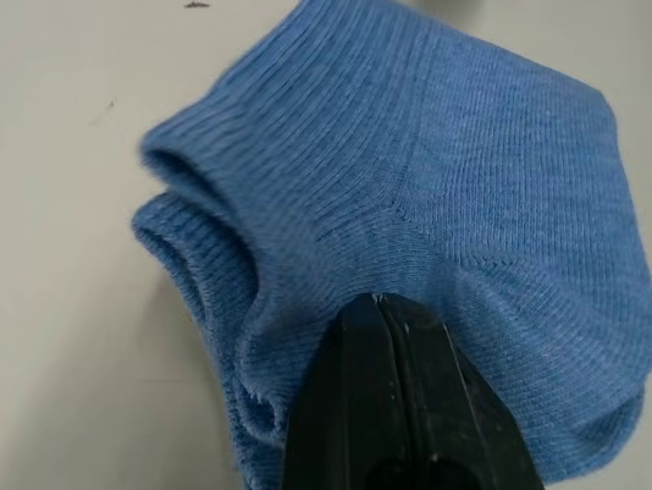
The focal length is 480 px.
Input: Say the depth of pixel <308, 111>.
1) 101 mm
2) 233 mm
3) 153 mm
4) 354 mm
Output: 1
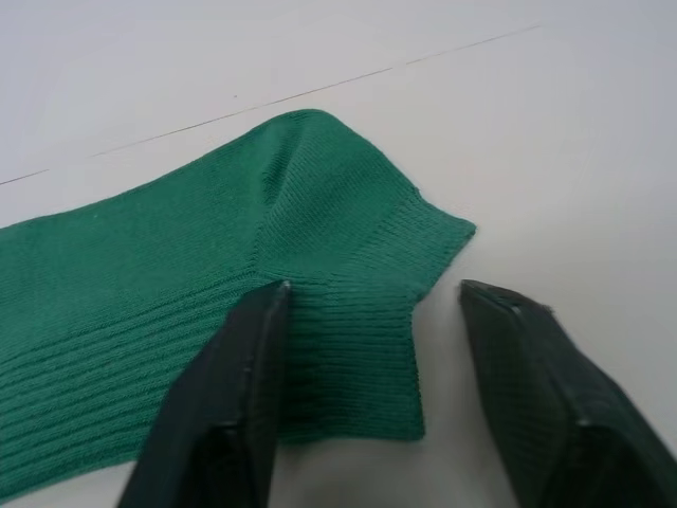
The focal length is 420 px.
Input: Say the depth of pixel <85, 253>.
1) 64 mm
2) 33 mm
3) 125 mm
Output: 3
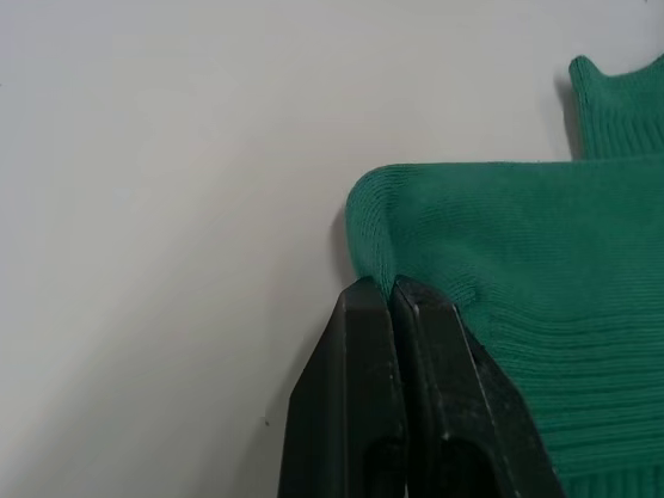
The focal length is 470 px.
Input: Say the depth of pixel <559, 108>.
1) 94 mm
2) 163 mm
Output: 2
